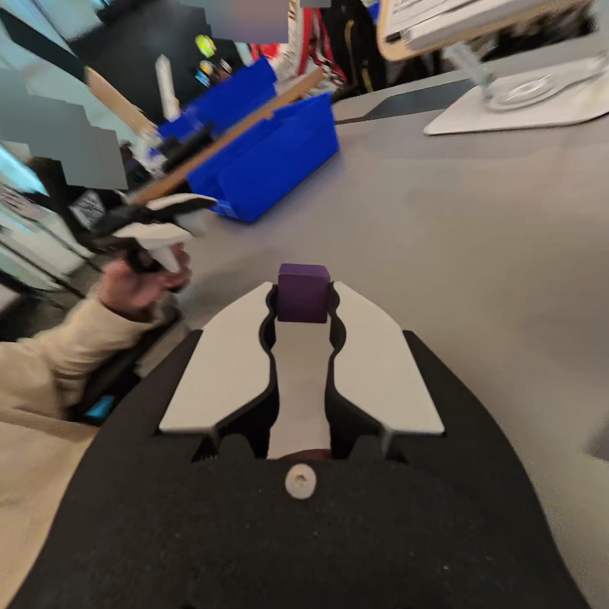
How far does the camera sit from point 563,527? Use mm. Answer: 120 millimetres
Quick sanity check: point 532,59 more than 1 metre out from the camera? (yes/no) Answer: no
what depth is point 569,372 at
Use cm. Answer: 15.4 centimetres
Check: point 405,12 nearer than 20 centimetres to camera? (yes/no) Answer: no
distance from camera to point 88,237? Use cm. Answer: 30.1 centimetres
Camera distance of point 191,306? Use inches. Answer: 15.6 inches
